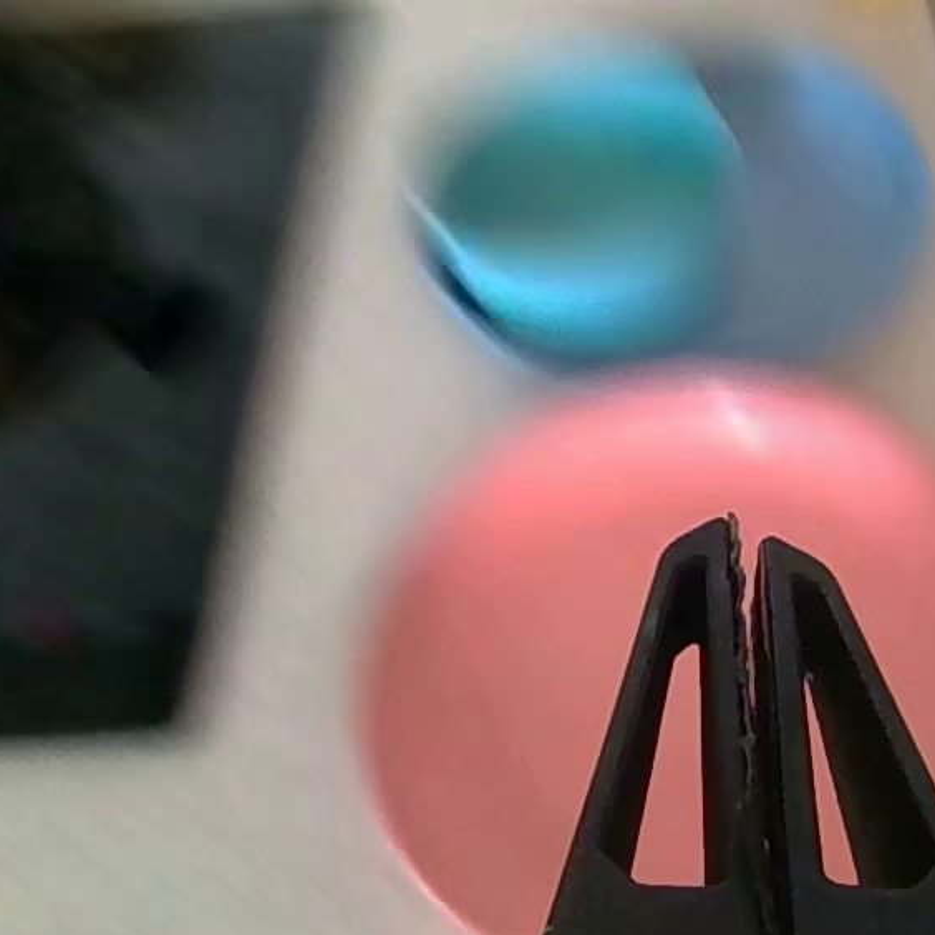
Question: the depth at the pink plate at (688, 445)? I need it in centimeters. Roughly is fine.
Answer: 38 centimeters

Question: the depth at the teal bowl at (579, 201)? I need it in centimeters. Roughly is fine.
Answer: 44 centimeters

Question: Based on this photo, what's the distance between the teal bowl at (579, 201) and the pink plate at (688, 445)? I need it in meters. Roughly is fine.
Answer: 0.14 meters

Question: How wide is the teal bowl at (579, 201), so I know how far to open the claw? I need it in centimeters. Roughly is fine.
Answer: 12 centimeters

